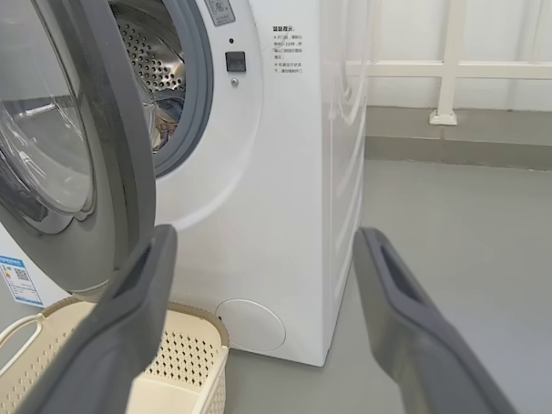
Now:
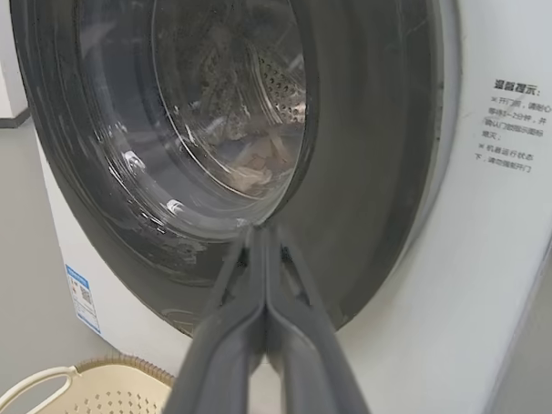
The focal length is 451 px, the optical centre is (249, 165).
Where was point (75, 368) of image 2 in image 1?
[41, 314]
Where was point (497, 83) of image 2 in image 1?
[274, 28]
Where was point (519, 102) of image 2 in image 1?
[286, 36]
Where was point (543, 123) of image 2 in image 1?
[300, 44]
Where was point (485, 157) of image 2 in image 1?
[279, 70]
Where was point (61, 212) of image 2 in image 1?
out of view
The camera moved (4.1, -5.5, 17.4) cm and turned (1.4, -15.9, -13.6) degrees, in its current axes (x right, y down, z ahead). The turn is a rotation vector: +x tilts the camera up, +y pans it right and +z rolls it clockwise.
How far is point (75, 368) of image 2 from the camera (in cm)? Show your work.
Match in image 1: (41, 314)
Lens distortion: small
With the camera's turn undone = (41, 314) rotated by (-1.4, 15.9, 13.6) degrees = (150, 277)
Disparity in y = 277 - 368 = -91 px
Pixels from centre = 277 - 165 = 112 px
Depth = (focal length × move down - pixels from centre × move ahead) / disparity = (451 × (-5.5) - 112 × 17.4) / (-91) = (-2480.5 - 1948.8) / (-91) = -4429.3 / (-91) = 48.7 cm
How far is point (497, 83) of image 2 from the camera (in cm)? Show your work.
Match in image 1: (274, 28)
Lens distortion: small
With the camera's turn undone = (274, 28) rotated by (-1.4, 15.9, 13.6) degrees = (436, 57)
Disparity in x = 436 - 497 = -61 px
Pixels from centre = 436 - 249 = 187 px
Depth = (focal length × move right - pixels from centre × move ahead) / disparity = (451 × 4.1 - 187 × 17.4) / (-61) = (1849.1 - 3253.8) / (-61) = -1404.7 / (-61) = 23.0 cm
